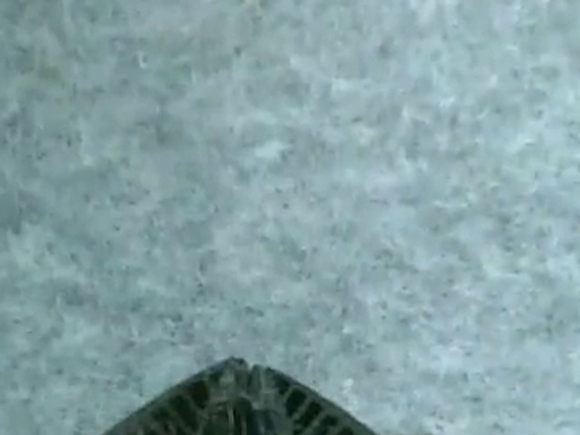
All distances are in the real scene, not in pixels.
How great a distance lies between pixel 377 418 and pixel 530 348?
1.23 inches

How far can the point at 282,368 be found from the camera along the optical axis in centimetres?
13.8

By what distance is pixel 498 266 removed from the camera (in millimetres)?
137

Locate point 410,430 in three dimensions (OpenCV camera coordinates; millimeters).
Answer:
(22, 40, 133)

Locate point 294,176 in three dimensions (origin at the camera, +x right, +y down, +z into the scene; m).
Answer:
(0.001, -0.008, 0.144)

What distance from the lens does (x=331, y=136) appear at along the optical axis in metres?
0.145

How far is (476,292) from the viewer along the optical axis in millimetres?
137

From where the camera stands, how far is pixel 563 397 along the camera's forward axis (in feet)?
0.432

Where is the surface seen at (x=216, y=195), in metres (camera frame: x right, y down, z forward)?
(-0.015, -0.004, 0.145)

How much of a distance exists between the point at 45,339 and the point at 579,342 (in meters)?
0.102

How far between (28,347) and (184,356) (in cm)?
3.1

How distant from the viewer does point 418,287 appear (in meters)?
0.138

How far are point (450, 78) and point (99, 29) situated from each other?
0.073 metres

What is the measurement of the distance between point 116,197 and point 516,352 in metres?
0.083

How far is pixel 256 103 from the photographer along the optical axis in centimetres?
14.7

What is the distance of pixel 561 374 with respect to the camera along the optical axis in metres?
0.133

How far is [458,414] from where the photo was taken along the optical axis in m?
0.133

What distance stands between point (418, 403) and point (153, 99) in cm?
8.0
